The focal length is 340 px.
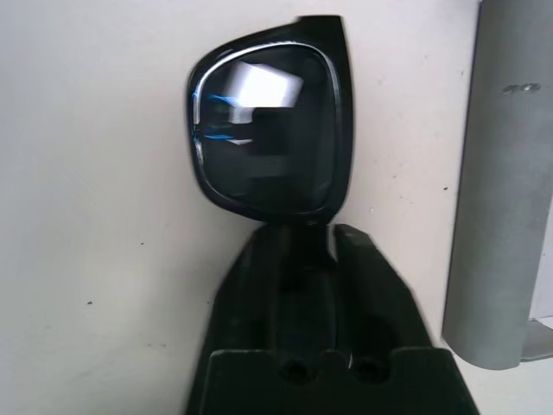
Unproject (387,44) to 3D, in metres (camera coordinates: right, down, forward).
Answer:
(0.043, -0.060, 0.126)

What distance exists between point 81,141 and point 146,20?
0.146 ft

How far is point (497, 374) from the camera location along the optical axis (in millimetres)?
191

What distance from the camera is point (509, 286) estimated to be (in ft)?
0.460

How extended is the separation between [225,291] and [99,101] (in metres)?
0.074

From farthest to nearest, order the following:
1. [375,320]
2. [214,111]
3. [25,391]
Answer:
[25,391]
[214,111]
[375,320]

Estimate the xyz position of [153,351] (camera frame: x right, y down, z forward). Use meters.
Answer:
(-0.049, 0.060, 0.140)

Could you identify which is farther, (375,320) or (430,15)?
(430,15)

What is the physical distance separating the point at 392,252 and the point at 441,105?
0.065m

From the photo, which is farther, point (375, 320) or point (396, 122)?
point (396, 122)

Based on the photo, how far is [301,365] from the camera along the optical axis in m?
0.063

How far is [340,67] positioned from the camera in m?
0.110

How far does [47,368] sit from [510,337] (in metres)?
0.193

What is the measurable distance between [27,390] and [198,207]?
0.100 m

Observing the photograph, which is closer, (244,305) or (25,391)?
(244,305)

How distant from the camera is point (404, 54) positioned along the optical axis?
12.8cm

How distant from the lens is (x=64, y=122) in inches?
4.31

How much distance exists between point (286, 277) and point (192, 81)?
0.076 m

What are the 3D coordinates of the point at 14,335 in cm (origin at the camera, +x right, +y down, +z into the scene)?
(-9.6, 4.8, 12.5)

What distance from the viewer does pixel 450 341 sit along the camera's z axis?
0.552 ft

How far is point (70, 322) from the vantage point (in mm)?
129

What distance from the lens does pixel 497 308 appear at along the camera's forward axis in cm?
14.4

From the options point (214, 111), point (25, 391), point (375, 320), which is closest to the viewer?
point (375, 320)
